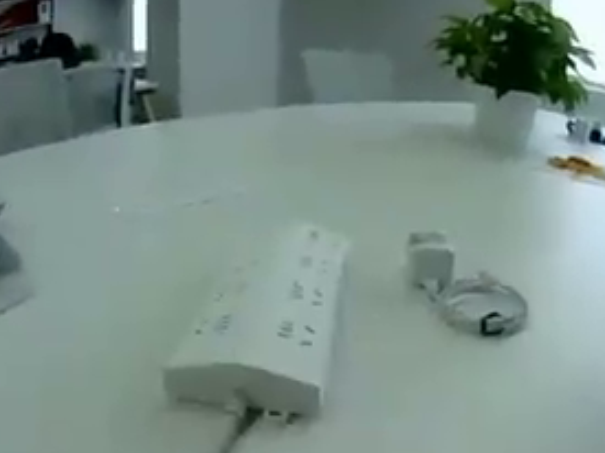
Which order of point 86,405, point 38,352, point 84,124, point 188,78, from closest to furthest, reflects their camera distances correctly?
1. point 86,405
2. point 38,352
3. point 84,124
4. point 188,78

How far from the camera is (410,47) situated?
274.4cm

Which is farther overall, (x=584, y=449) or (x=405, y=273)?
(x=405, y=273)

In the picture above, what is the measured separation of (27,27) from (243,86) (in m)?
3.30

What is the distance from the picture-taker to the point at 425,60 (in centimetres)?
267.2

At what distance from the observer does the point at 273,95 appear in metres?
3.06

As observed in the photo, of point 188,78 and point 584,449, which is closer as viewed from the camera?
point 584,449

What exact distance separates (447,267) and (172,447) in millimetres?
252

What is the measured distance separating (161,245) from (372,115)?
2.941ft

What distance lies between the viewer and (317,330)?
27.8 centimetres

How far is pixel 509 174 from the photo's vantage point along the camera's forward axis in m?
0.72

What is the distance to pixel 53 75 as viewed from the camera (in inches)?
41.80

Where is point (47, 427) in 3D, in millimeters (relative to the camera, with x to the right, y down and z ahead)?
(-148, 112, 220)

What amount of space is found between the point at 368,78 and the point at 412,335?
1.50m

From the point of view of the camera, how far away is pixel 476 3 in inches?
89.64

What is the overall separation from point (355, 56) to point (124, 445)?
1634mm

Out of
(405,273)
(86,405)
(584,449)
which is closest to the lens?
(584,449)

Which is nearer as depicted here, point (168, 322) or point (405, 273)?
point (168, 322)

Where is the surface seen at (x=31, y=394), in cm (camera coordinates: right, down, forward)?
(-17.2, 10.2, 24.3)

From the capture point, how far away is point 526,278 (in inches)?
15.53

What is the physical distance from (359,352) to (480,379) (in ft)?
0.27

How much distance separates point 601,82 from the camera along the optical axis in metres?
1.80

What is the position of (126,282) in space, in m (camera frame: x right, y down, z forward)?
(-0.152, 0.046, 0.379)
